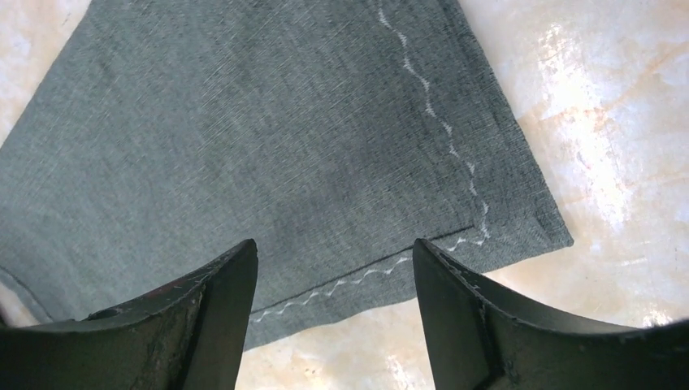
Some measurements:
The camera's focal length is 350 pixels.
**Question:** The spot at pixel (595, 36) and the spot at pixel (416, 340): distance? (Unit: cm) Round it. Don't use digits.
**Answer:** Eighteen centimetres.

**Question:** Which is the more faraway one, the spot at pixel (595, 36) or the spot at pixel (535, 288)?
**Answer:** The spot at pixel (535, 288).

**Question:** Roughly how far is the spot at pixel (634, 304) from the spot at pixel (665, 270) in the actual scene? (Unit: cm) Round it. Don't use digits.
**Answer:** Two centimetres.

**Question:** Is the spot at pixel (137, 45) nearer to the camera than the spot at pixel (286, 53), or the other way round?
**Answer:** The spot at pixel (286, 53).

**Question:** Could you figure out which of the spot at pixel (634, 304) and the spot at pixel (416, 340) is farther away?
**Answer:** The spot at pixel (416, 340).

